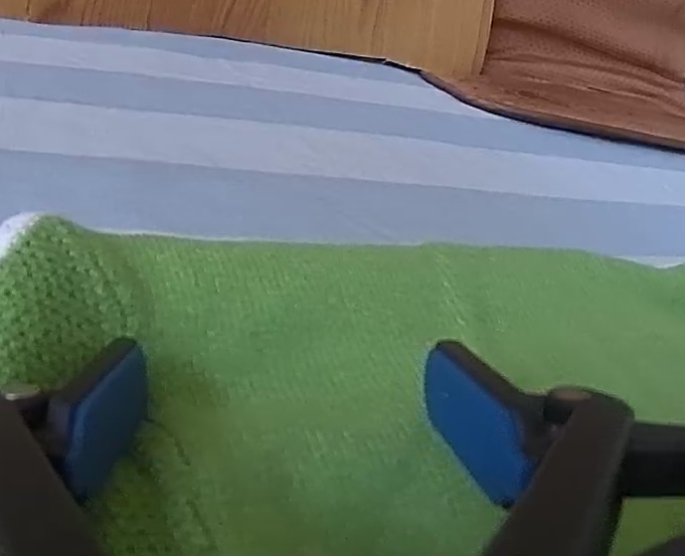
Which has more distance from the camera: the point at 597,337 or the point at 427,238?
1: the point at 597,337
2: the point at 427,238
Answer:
2
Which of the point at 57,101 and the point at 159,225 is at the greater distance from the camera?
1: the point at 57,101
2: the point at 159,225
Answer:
1
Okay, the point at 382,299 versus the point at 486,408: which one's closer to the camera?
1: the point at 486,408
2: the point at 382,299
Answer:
1
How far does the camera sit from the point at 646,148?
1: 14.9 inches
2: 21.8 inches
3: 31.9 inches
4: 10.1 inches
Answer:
2
